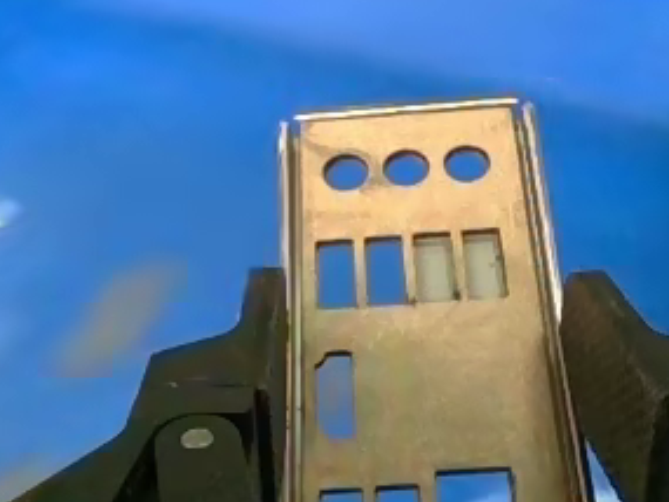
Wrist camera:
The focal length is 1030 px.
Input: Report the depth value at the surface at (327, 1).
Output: About 391 mm.
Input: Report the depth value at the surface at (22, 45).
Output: About 411 mm.
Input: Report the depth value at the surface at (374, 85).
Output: About 393 mm.
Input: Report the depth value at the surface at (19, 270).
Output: About 334 mm.
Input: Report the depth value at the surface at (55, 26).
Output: About 420 mm.
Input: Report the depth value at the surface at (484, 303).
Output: About 165 mm.
